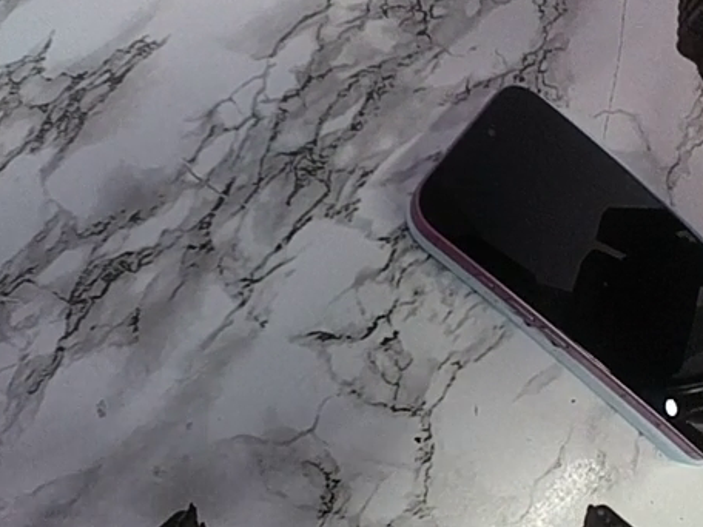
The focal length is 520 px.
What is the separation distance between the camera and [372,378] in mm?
164

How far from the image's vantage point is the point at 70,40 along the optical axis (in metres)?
0.191

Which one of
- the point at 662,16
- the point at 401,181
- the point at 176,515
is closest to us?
the point at 176,515

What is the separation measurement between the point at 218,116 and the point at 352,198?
0.060 m

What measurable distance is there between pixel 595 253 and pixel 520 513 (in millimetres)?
91

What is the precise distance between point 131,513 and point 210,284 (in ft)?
0.268

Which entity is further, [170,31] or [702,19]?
[170,31]

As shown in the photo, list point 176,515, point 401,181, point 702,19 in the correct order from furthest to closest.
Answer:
point 401,181
point 176,515
point 702,19

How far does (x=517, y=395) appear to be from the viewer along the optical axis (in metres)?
0.164

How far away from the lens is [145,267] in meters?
0.169

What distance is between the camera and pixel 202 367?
0.162 meters

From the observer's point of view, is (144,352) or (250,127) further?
(250,127)

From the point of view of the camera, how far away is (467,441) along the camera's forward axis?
0.524ft

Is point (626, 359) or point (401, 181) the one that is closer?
point (626, 359)

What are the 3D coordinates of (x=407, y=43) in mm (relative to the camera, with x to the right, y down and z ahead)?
(22, -89, 197)

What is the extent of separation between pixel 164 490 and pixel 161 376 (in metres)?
0.037

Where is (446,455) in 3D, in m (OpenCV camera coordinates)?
(0.030, 0.062, 0.158)

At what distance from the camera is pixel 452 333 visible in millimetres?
169

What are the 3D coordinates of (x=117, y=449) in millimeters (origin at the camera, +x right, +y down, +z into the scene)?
(-78, 60, 153)

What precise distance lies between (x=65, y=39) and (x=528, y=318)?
0.712ft

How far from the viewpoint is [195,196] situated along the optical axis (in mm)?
176

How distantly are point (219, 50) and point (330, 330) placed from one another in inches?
4.68

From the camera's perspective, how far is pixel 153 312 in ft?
0.541
